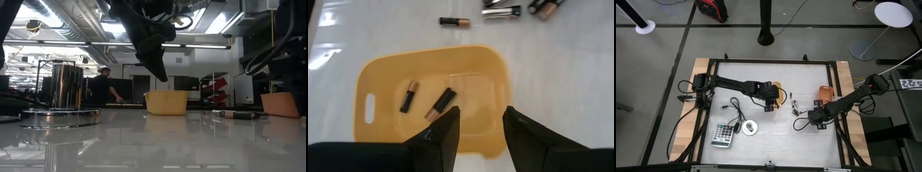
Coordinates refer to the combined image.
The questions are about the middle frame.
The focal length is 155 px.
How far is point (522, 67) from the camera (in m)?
0.193
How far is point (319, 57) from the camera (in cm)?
25.4
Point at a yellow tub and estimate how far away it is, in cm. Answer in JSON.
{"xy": [380, 77], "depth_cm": 17.7}
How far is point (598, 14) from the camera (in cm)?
18.7
